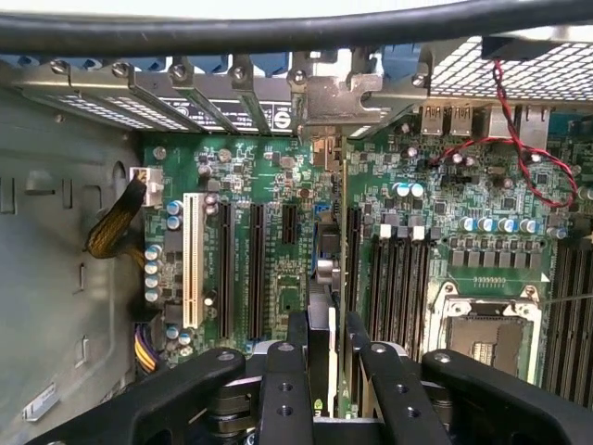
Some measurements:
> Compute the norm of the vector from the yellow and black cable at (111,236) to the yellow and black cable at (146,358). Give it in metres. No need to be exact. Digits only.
0.08
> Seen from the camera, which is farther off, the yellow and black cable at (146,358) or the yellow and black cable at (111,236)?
yellow and black cable at (146,358)
